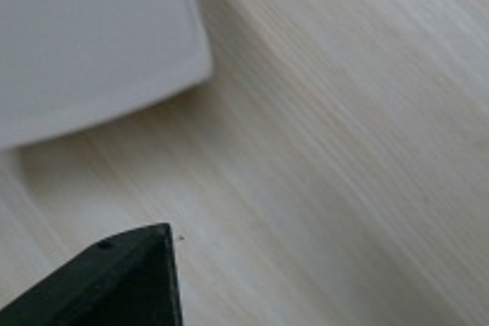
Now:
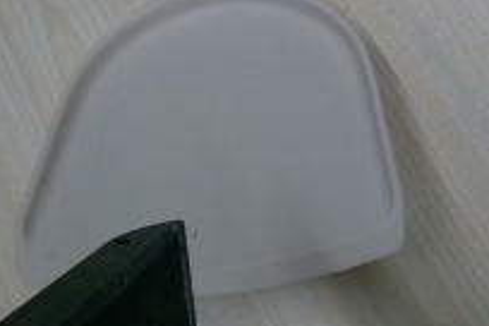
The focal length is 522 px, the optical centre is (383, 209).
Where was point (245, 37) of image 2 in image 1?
out of view
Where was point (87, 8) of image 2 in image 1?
out of view
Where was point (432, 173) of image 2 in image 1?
[260, 43]
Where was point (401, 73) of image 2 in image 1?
out of view
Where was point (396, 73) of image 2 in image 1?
out of view
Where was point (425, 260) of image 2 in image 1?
[263, 114]
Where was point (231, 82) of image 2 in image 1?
out of view
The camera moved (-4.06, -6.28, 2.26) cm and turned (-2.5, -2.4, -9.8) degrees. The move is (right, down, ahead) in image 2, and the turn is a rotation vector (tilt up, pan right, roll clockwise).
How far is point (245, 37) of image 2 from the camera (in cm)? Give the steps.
Match in image 1: out of view, so can't triangulate
Depth by eye ≈ 17.0 cm
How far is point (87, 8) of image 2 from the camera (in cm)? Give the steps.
Match in image 1: out of view, so can't triangulate
Depth by eye ≈ 17.4 cm
